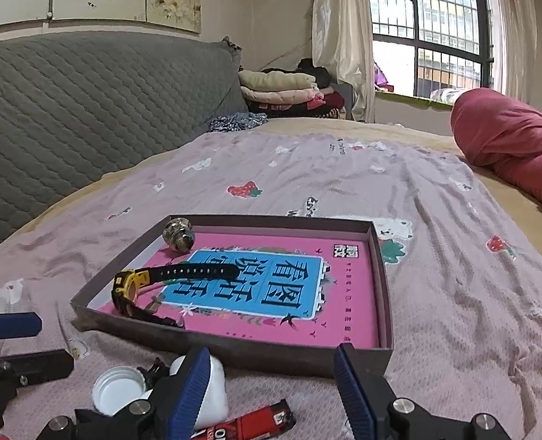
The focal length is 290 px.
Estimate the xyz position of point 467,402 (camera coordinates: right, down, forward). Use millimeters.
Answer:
(156, 133, 153)

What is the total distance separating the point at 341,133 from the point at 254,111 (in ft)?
2.94

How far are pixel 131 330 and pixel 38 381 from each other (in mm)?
119

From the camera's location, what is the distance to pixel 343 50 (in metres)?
2.32

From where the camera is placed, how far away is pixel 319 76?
2.33 m

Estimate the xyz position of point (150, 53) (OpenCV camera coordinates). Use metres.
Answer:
(-0.507, -0.746, 1.030)

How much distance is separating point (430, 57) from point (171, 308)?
3871 millimetres

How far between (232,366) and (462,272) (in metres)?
0.30

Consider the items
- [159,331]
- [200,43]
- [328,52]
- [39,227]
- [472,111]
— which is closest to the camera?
[159,331]

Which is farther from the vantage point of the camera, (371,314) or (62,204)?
(62,204)

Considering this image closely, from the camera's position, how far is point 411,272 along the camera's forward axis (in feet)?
1.06

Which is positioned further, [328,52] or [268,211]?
[328,52]

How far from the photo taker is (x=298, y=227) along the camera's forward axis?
0.40 meters

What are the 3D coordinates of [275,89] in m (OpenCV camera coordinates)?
(0.025, -0.905, 1.849)

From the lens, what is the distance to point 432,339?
0.719 feet

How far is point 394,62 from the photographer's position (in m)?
2.91

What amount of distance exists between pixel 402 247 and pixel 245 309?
0.24 metres

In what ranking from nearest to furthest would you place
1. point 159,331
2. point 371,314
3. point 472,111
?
1. point 159,331
2. point 371,314
3. point 472,111

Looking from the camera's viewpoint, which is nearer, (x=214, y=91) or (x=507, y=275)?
(x=507, y=275)

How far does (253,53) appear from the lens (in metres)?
2.45

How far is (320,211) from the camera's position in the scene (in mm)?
497

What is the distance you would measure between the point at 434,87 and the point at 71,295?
3900mm

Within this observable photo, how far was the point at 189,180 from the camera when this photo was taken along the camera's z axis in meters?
0.67
